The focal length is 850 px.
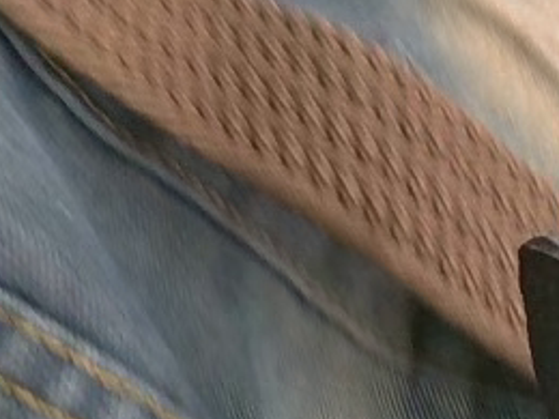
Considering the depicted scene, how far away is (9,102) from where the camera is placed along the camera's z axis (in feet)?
0.427

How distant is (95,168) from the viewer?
137 mm

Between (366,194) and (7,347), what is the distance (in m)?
0.068

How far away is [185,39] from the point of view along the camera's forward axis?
0.147m

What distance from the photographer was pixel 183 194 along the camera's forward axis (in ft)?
0.473

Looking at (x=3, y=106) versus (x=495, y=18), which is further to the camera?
(x=495, y=18)

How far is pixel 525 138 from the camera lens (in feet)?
0.773

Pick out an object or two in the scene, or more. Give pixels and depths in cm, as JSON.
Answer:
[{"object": "belt", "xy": [233, 63], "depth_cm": 14.8}]

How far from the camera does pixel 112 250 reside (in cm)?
13.2

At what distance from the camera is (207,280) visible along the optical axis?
141 mm

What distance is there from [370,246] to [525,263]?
1.80 inches

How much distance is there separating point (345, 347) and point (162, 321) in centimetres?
3.6

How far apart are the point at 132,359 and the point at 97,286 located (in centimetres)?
1.2

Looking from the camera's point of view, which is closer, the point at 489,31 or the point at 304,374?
the point at 304,374

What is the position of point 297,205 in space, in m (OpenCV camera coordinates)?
(0.003, -0.001, 0.146)

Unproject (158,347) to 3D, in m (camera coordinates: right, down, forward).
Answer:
(-0.019, 0.021, 0.129)

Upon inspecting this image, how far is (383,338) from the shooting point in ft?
0.508

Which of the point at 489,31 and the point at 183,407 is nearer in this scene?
the point at 183,407
